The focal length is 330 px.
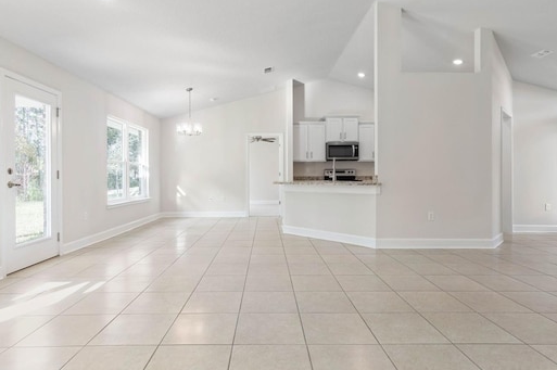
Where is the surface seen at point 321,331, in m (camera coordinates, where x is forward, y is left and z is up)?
(2.18, -0.28, -0.94)

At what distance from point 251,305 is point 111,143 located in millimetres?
4740

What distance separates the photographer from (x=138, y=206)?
6.92 metres

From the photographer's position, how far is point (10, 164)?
3.41 m

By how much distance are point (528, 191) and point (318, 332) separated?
588cm

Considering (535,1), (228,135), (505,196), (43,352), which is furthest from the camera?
(228,135)

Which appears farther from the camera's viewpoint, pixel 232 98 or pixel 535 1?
pixel 232 98

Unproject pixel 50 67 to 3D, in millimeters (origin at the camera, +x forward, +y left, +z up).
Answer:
(4048, 2854, 1468)

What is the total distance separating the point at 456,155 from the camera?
4.62m

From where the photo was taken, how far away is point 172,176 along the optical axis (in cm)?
824

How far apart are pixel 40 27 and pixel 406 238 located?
494cm

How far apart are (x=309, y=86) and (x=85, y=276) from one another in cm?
631

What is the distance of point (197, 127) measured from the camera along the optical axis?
6930 mm

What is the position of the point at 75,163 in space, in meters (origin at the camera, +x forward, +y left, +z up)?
(4.63, 2.88, 0.31)

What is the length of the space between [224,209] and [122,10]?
5617 mm

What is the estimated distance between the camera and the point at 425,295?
2.85 m

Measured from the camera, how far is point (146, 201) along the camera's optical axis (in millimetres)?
7299

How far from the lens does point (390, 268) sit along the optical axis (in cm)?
368

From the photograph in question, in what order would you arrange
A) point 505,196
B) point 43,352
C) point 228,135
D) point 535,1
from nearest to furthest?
point 43,352 → point 535,1 → point 505,196 → point 228,135

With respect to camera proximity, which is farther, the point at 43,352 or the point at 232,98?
the point at 232,98

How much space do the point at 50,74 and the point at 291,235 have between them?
4.15 metres

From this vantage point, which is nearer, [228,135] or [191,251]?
[191,251]

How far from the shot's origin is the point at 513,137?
6.11 m
